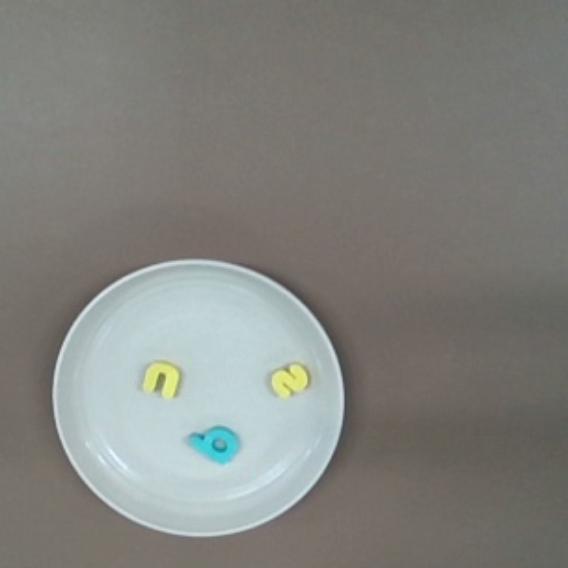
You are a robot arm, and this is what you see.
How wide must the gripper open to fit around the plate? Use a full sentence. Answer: To fit around the plate, the fingers should spread 20.2 cm.
